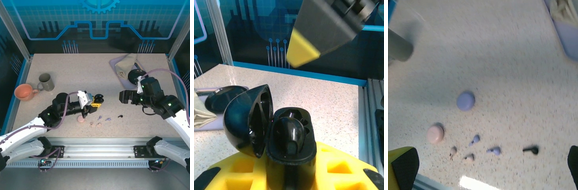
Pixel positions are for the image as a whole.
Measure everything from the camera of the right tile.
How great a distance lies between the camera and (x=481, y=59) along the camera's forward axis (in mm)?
439

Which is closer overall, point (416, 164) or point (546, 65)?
point (416, 164)

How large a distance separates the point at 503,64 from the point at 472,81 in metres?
0.097

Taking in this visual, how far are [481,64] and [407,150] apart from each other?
0.369 m

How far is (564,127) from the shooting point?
0.997 ft

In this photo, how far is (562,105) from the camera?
316 millimetres

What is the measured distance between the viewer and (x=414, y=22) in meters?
0.631

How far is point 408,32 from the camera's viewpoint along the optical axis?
62.7 centimetres

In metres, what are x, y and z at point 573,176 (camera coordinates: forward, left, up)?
(0.085, -0.052, -0.047)

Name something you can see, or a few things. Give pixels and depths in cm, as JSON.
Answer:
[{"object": "lavender tray", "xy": [577, 47], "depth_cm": 33.2}, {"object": "grey mug", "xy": [389, 41], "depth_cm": 49.9}, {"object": "lavender case", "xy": [466, 100], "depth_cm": 39.9}, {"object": "pink case", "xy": [435, 134], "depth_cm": 41.4}, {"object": "cloth", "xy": [565, 9], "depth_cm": 34.0}]

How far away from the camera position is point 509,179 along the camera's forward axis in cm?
32.2

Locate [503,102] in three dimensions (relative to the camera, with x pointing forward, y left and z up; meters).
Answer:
(0.376, -0.050, -0.017)

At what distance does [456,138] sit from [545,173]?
0.224 meters

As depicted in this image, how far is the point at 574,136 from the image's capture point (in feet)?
0.957

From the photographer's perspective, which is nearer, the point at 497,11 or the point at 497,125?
the point at 497,125

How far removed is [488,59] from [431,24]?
30.4 centimetres

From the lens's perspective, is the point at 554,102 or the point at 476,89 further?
the point at 476,89

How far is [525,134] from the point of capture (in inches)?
13.10
